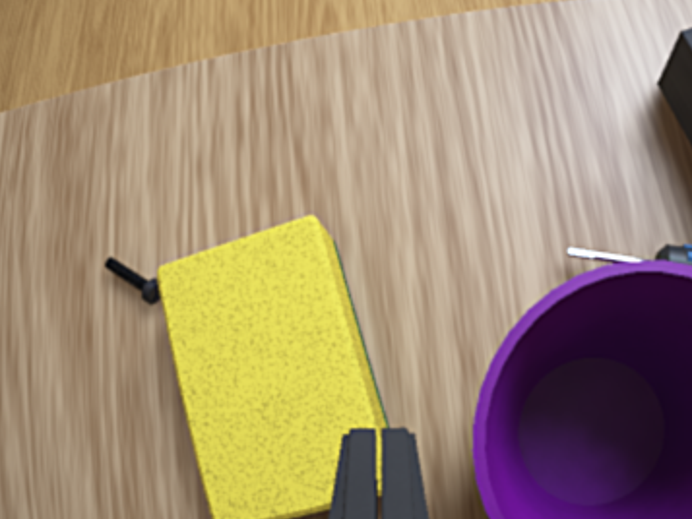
How far apart, point to point, are the sponge near x=268, y=370 and the bolt near x=136, y=281? (Unit: cm) Leave out the unit.
Answer: 8.4
If you stretched a string from the spot at pixel x=503, y=365 straight to the cup near x=640, y=434, how long would it be? (Unit: cm) Leave out the unit.
Answer: 10.4
Find out if the spot at pixel x=355, y=152 is farther than 16 centimeters from the camera
Answer: yes
Determine whether the cup near x=640, y=434 is positioned at a distance of less than 30 centimeters from the camera.
Answer: yes
Give the 3D distance separating the spot at pixel x=355, y=152 and the spot at pixel x=94, y=165. (Unit: cm) Leave out the unit.
Answer: 13.1
What's the as-the-crow-flies distance from the spot at pixel x=477, y=155 to the spot at pixel x=355, y=184? (Unit: cm) Leave out the unit.
Answer: 5.2
